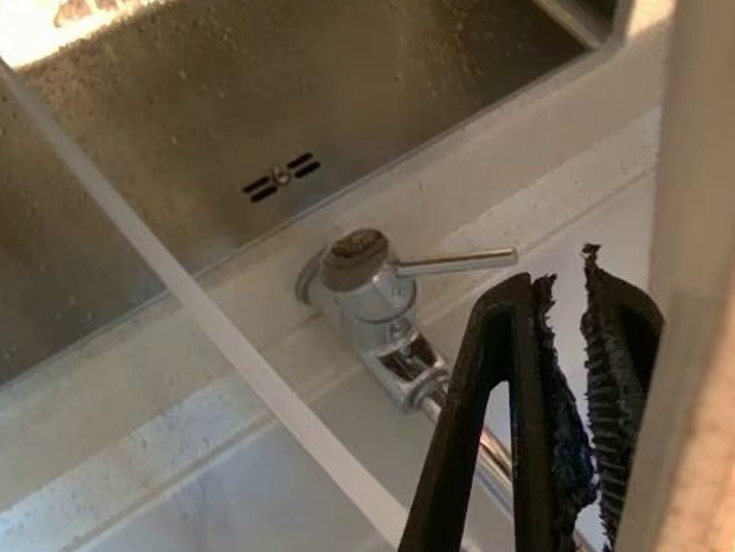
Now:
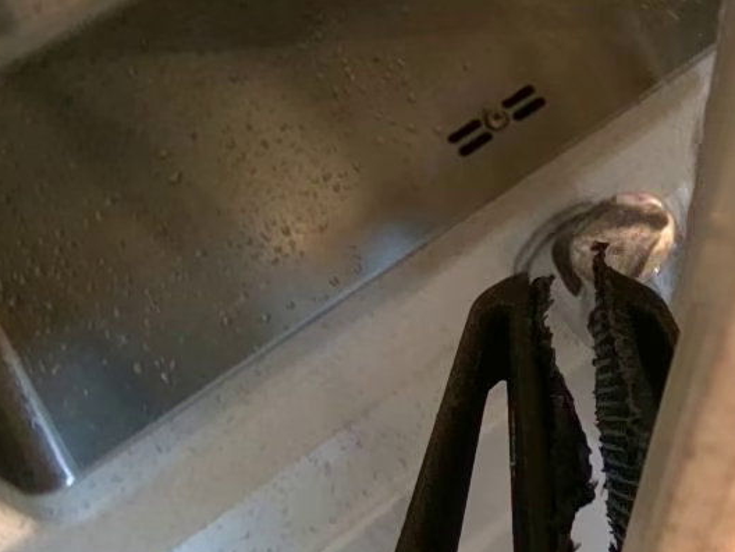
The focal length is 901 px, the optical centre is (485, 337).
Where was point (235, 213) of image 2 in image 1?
[74, 239]
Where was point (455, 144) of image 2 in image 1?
[248, 193]
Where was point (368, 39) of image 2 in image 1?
[189, 115]
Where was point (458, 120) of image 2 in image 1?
[252, 176]
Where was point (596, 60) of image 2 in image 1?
[362, 136]
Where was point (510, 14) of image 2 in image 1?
[300, 101]
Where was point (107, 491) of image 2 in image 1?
out of view
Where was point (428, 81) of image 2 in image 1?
[232, 147]
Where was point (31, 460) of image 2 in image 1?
out of view
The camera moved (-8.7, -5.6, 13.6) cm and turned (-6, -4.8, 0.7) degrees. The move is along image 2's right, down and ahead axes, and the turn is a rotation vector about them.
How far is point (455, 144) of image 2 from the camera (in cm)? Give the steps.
In image 1: (248, 193)
Lens distortion: small
Corrected for the turn = (248, 193) rotated by (6, 4.8, -0.7) degrees = (321, 100)
Parallax in x = 321 - 455 = -134 px
Pixels from centre = 321 - 485 = -164 px
Depth = (focal length * move right - pixels from centre * move ahead) / parallax = (901 * (-8.7) - (-164) * 13.6) / (-134) = (-7838.7 - (-2230.4)) / (-134) = -5608.3 / (-134) = 41.9 cm
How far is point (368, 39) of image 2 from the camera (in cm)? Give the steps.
In image 1: (189, 115)
Lens distortion: small
Corrected for the turn = (189, 115) rotated by (6, 4.8, -0.7) degrees = (259, 22)
Parallax in x = 259 - 368 = -109 px
Pixels from centre = 259 - 485 = -226 px
Depth = (focal length * move right - pixels from centre * move ahead) / parallax = (901 * (-8.7) - (-226) * 13.6) / (-109) = (-7838.7 - (-3073.6)) / (-109) = -4765.1 / (-109) = 43.7 cm
